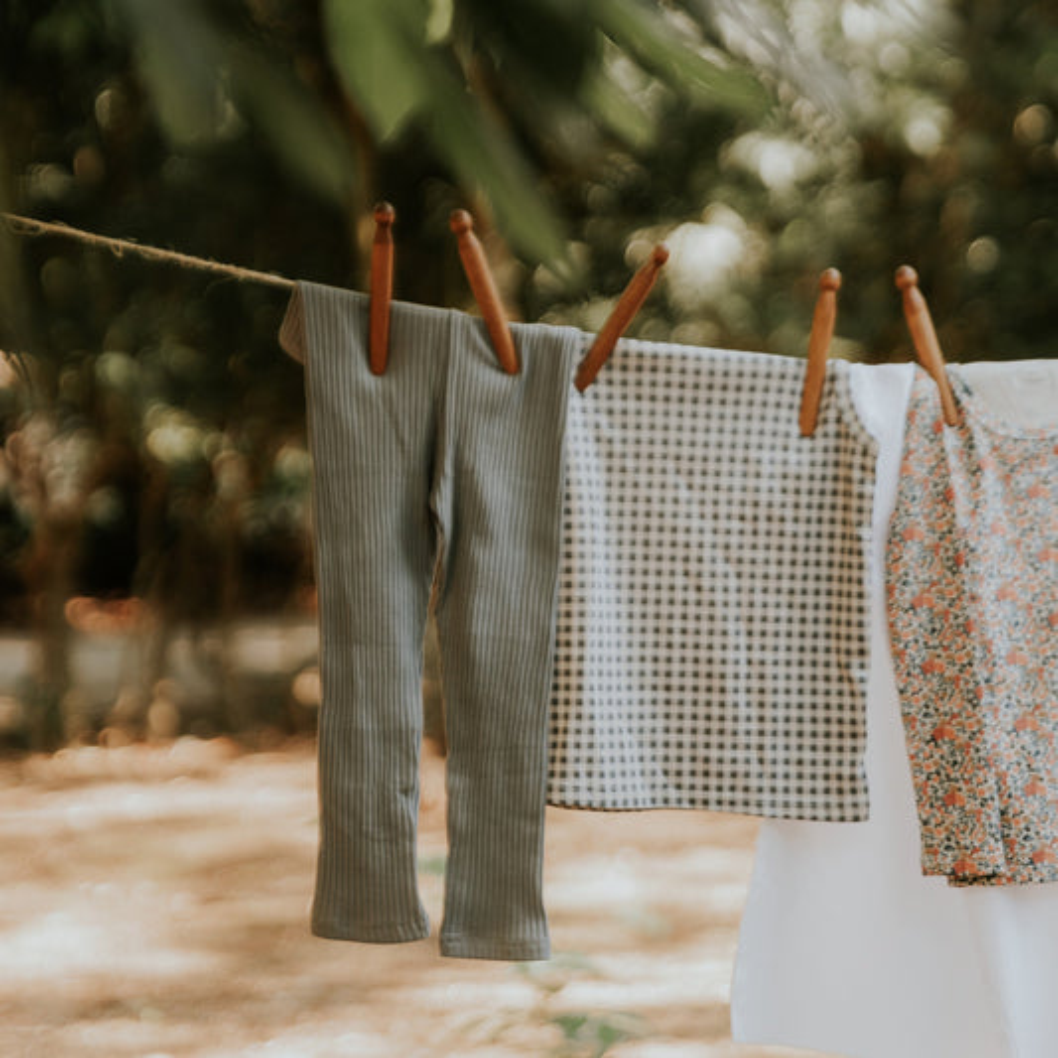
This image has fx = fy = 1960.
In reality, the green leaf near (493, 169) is 35 millimeters wide.
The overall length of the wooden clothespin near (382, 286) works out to 103 millimeters.
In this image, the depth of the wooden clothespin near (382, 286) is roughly 1192 millimeters.
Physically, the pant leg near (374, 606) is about 394 millimeters in length.
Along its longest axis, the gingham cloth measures 294 millimeters.
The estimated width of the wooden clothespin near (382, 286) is 12 millimeters.
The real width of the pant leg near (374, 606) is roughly 66 millimeters.
